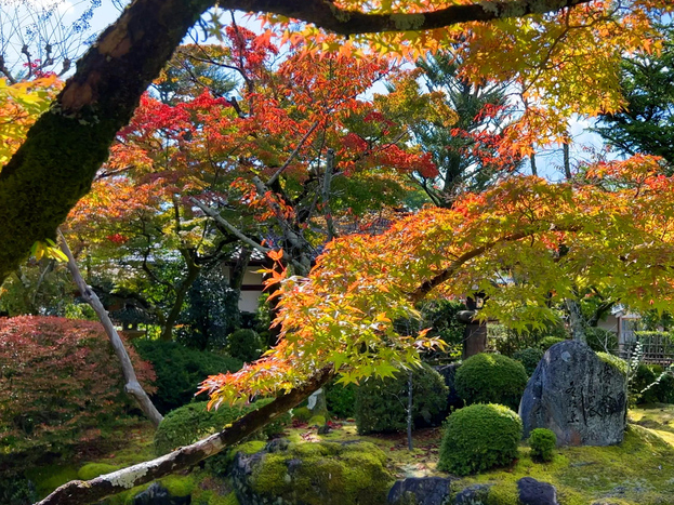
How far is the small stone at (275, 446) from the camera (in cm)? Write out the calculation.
Edge pixels: (264, 448), (290, 443)
Physical span ≈ 30.5 cm
Span in the image = √((290 - 264)² + (448 - 443)²) = 26 px
Focal length ≈ 590 px
Distance = focal length × physical span / span in the image = 590 × 30.5 / 26 = 692.1 cm
